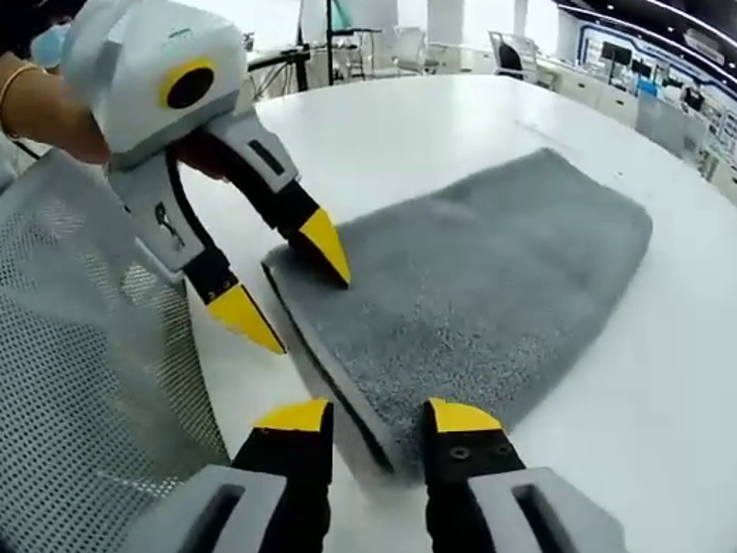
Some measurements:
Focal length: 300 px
depth of the towel at pixel x=498, y=279
(Unit: inches) Use a full sentence. Answer: From where the picture was taken, the towel at pixel x=498, y=279 is about 7.4 inches away.
Give me the difference in range between point x=481, y=61 and point x=239, y=391, the first being farther. (Unit: inches) Use a full sentence. Answer: Point x=481, y=61 is more remote from the camera than point x=239, y=391 by 95.1 inches.
Let me know the depth of point x=234, y=415. (Unit: inches) Use a full sentence. Answer: Point x=234, y=415 has a depth from the camera of 5.6 inches.
what is distance of point x=258, y=238 to the camera
(Unit: inches) Use a full sentence. Answer: The camera sees point x=258, y=238 at a depth of 9.6 inches.
Tell me how far into the scene point x=545, y=232 sits, measured from the camera. (Unit: inches) Use a full sentence. Answer: In camera coordinates, point x=545, y=232 has a depth of 8.6 inches.
Of point x=217, y=135 and point x=593, y=113, which sits deeper in the scene? Use a full sentence. Answer: Between point x=217, y=135 and point x=593, y=113, the greater distance from the camera belongs to point x=593, y=113.
